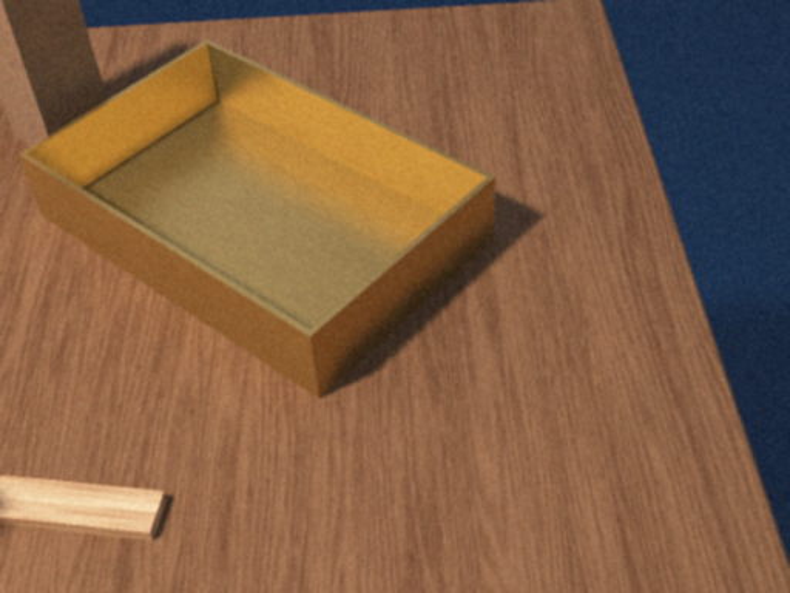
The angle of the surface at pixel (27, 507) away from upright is 90 degrees.
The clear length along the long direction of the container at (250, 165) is 196mm.
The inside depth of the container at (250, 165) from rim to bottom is 38mm.
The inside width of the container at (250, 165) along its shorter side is 124mm.
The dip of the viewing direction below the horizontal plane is 46 degrees.
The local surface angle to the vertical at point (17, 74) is 0 degrees.
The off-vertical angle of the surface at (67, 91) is 0 degrees.
